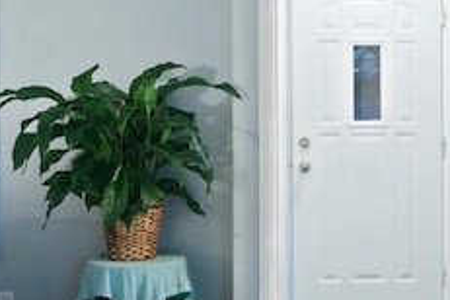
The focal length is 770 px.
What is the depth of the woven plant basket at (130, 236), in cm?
300.2
